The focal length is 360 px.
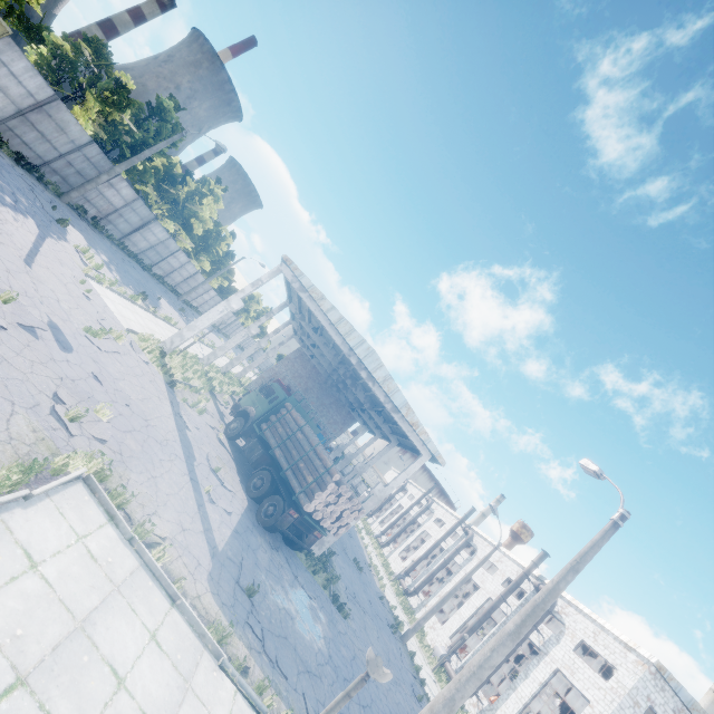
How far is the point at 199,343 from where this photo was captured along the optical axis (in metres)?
32.1

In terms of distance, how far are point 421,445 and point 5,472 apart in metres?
17.1

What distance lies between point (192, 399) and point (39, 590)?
13542mm

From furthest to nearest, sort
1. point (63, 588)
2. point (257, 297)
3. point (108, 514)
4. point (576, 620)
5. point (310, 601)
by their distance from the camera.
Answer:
point (257, 297), point (576, 620), point (310, 601), point (108, 514), point (63, 588)

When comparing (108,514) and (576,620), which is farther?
(576,620)

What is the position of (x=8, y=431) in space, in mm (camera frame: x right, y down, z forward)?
(-5989, 1274, 6133)

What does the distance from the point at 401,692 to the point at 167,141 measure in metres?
33.0

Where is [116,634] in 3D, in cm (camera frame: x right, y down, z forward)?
(-360, 416, 535)

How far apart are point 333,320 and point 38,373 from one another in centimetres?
1294

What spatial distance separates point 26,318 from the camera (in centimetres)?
891

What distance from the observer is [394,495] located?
6594 centimetres

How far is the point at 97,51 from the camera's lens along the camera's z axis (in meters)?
21.0

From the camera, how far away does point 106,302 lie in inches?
629

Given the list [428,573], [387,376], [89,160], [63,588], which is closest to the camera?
[63,588]

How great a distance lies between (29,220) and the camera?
1434cm

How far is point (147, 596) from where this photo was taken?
641cm

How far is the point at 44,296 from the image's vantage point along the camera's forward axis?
10.9 metres

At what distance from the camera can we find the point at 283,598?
37.6ft

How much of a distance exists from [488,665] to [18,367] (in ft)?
39.6

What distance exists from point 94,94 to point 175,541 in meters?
29.0

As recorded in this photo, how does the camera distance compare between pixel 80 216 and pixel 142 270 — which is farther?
pixel 142 270

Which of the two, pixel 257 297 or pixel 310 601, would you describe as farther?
pixel 257 297

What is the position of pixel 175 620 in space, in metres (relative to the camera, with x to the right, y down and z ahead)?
(-3.35, 4.88, 6.61)
